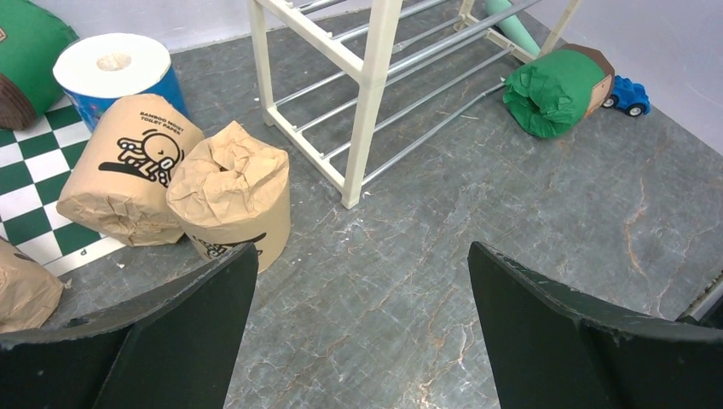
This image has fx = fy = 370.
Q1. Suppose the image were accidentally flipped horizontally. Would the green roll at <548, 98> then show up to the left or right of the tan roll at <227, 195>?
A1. left

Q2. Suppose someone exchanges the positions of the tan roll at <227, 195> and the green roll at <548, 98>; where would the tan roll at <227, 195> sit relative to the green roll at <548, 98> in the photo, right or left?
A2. right

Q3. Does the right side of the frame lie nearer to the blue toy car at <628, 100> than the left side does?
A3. yes

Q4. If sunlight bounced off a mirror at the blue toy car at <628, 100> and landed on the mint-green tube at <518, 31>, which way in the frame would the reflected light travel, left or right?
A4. left

